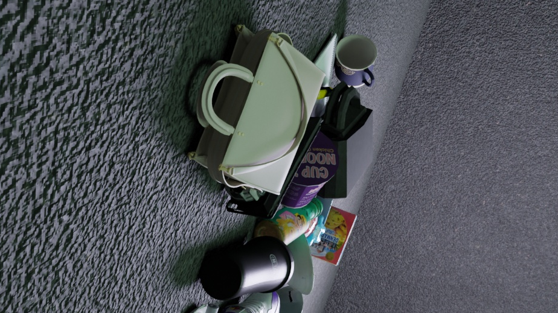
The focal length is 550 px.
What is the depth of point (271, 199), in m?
0.79
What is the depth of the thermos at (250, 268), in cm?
93.9
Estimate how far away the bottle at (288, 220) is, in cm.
114.4
